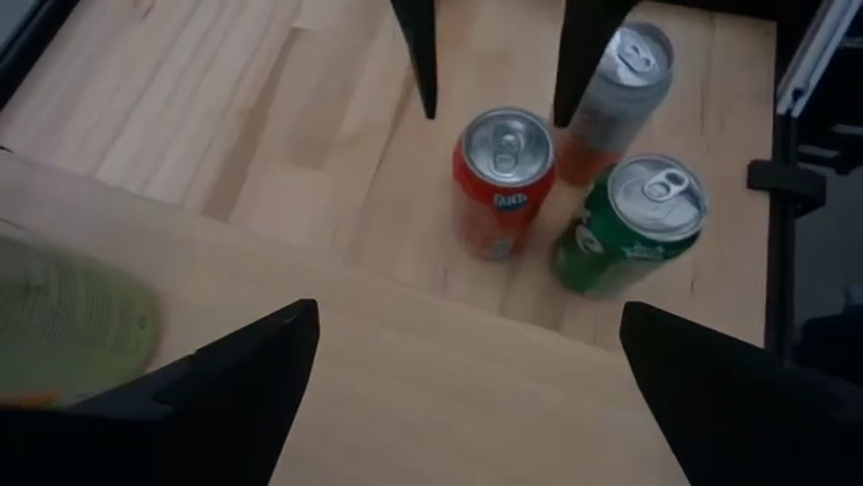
How far should I advance the hand so its fingertips are level with the green can seen at [634, 228]? I need it in m. Roughly is fine.
=> roughly 0.13 m
What move in the plane perpendicular to the gripper's axis makes the tool tip face the red can seen at [504, 147] head-on? I need it in m. Roughly is fine.
=> right: 0.03 m, then up: 0.02 m
how much left or right till im lined up with the green can seen at [634, 228]
I need it in m. Roughly is fine.
=> right: 0.10 m
